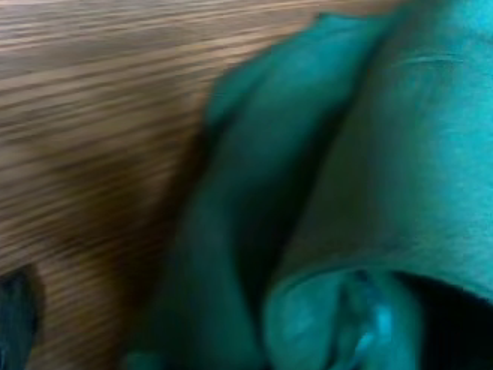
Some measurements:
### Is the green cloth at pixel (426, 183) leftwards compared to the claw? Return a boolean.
false

